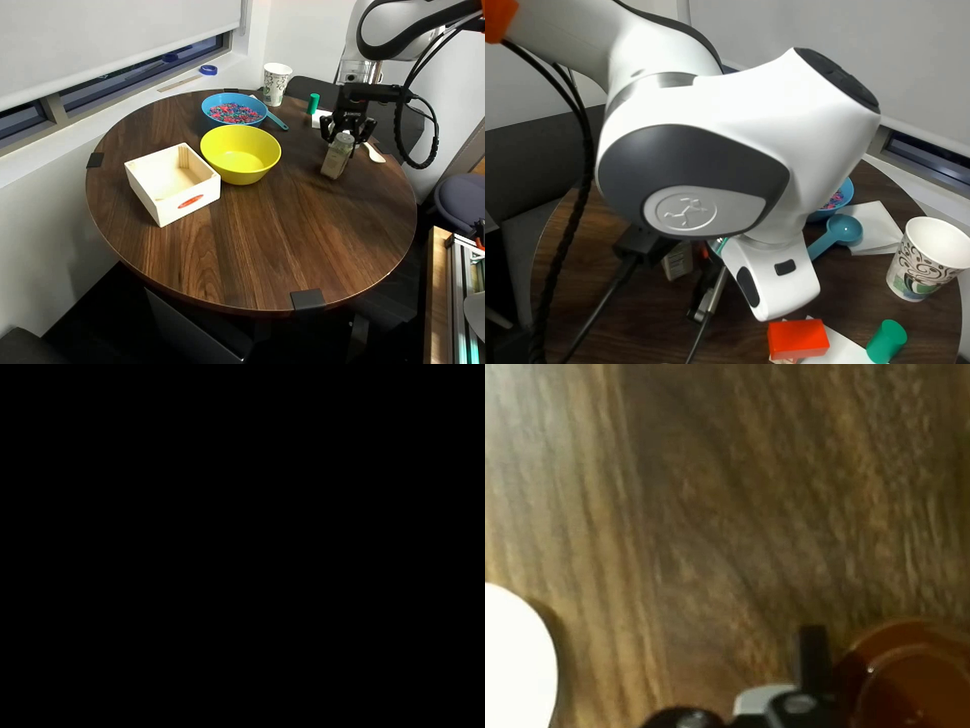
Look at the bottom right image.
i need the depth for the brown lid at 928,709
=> ~15.6 cm.
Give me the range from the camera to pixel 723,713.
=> ~17.7 cm.
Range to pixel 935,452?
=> ~17.3 cm.
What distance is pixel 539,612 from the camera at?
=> ~18.2 cm.
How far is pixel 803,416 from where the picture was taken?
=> ~17.6 cm.
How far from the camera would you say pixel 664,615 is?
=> ~17.9 cm.
